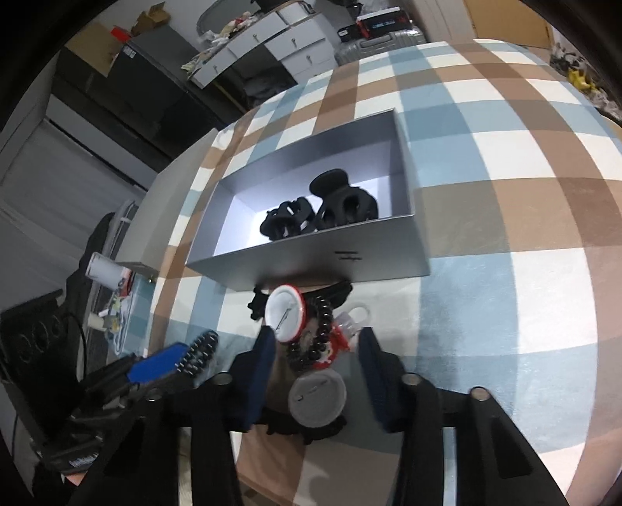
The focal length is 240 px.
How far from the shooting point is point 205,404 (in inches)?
2.43

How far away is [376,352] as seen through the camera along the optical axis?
93 mm

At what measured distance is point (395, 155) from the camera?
16.5cm

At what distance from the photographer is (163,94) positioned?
1.181 m

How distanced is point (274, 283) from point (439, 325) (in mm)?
127

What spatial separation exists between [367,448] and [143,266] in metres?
0.474

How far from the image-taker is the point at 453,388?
108 mm

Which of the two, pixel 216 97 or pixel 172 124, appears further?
pixel 172 124

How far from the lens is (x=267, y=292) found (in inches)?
8.19

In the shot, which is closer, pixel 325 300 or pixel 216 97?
pixel 325 300

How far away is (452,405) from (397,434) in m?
0.067

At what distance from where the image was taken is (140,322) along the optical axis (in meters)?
0.689

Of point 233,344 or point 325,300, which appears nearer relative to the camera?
point 325,300

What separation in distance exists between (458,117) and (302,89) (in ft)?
1.208

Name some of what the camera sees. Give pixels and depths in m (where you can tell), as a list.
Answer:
- black bead bracelet (315,343)
- grey badge (317,397): 0.146 m
- checked tablecloth (505,195): 0.129 m
- red-rimmed white pin badge (286,313): 0.165 m

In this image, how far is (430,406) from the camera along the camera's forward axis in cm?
6.0

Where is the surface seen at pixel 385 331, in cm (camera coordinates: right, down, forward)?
(4.2, 3.8, 14.4)

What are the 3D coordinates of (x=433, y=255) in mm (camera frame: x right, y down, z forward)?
(76, -10, 145)
